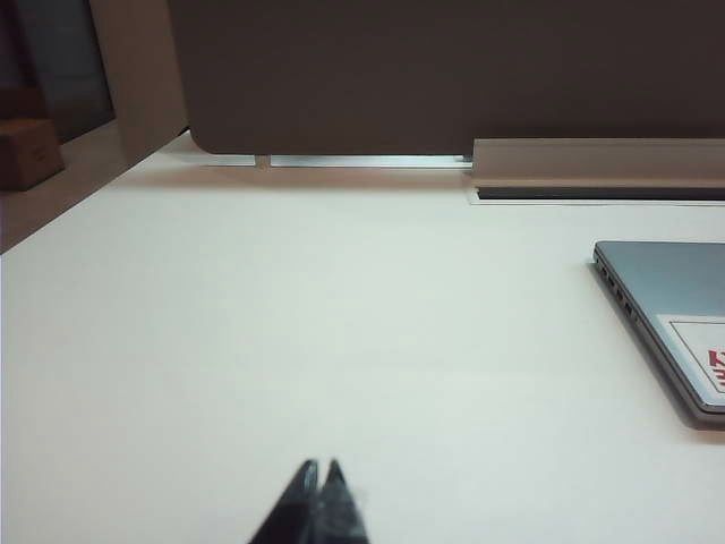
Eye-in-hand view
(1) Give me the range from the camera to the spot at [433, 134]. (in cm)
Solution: 73.5
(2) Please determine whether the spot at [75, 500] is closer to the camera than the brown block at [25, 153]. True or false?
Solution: true
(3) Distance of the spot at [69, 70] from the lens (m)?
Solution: 3.442
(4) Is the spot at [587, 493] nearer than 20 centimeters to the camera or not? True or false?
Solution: false
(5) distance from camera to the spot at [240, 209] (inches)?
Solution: 25.3
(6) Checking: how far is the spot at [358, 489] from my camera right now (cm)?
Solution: 28.0
